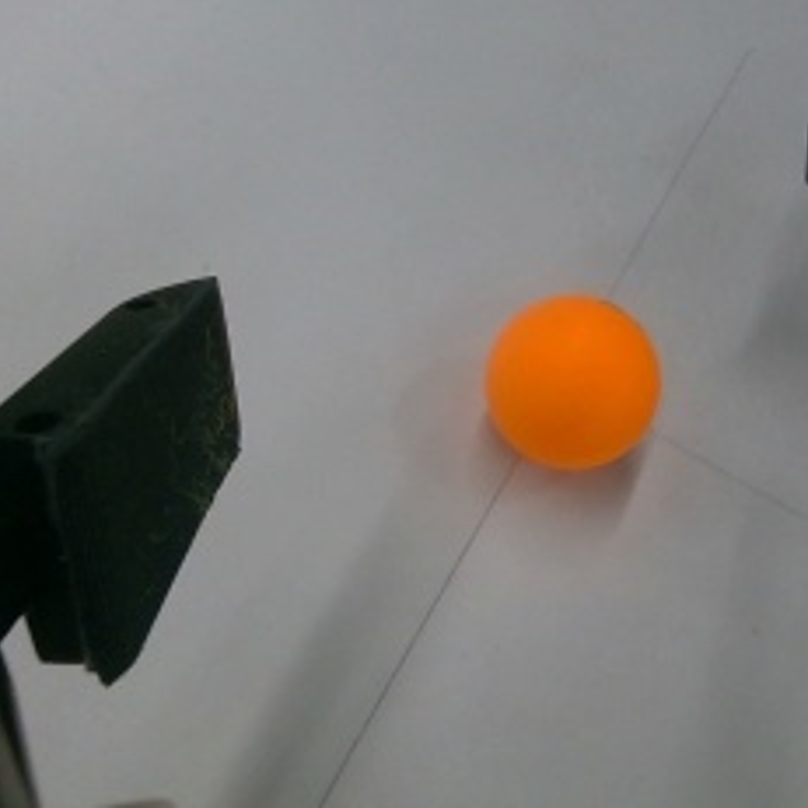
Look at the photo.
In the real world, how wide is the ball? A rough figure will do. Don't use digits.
Four centimetres

